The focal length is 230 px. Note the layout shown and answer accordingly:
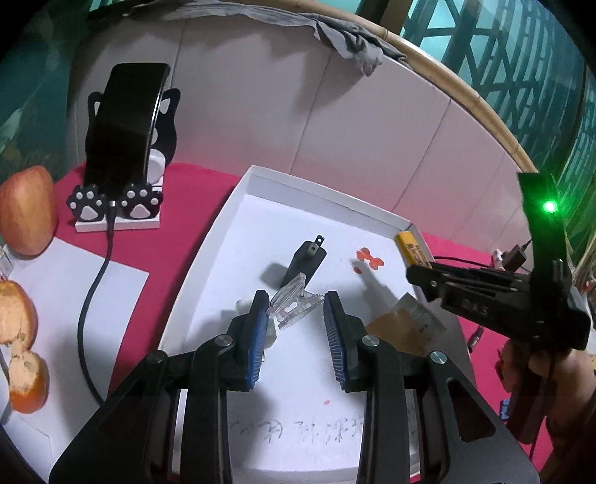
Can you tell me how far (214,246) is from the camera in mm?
190

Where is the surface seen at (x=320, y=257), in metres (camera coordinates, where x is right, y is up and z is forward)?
(0.020, -0.011, 0.183)

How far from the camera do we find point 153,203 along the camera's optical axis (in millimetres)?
184

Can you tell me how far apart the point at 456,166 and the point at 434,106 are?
0.407 ft

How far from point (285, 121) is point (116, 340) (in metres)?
0.304

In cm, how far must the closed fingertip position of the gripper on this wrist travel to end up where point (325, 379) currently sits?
7.4

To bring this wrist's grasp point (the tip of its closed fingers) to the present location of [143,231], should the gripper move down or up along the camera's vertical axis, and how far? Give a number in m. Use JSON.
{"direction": "up", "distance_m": 0.048}

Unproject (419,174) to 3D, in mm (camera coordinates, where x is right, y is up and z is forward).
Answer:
(209, 117, 332)

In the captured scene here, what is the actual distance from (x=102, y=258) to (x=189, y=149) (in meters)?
0.201

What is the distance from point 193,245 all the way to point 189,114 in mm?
188

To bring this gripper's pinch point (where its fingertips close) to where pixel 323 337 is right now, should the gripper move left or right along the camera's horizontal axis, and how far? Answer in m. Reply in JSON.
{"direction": "right", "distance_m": 0.024}

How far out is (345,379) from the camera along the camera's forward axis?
65 millimetres

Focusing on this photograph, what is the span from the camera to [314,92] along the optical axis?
0.818 feet

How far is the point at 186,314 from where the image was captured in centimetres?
13.9

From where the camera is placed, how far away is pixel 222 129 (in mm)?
274

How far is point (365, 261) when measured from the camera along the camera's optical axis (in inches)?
10.72

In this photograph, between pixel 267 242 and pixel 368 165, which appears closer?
pixel 267 242

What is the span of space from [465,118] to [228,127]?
1.233ft

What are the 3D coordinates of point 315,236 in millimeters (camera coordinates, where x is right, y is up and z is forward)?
(24, 9, 275)

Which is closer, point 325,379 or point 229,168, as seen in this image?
point 325,379

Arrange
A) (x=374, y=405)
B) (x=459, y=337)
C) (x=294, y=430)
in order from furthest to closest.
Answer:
(x=459, y=337) → (x=294, y=430) → (x=374, y=405)

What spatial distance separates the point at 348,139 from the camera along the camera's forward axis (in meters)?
0.295

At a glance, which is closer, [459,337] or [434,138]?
[459,337]

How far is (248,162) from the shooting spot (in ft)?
1.018

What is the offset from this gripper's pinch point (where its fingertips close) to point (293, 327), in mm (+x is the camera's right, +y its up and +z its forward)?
(-1, -32, 48)

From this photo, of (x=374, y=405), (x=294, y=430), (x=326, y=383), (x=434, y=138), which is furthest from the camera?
(x=434, y=138)

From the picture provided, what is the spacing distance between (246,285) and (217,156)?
204mm
